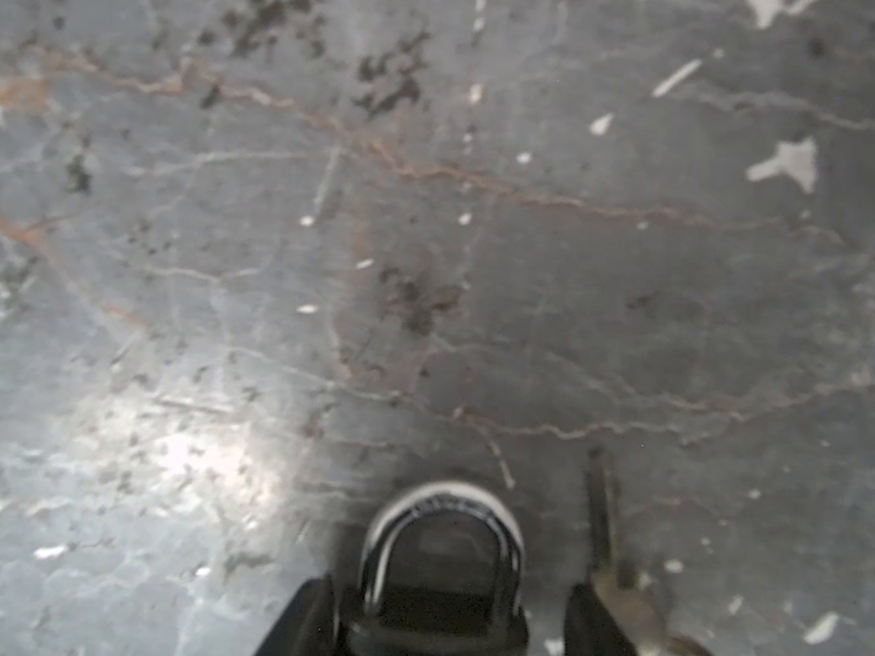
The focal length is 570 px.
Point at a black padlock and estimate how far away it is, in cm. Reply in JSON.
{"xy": [430, 652], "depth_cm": 8.3}
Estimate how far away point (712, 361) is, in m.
0.095
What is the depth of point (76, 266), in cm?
9.0
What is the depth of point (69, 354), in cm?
9.2
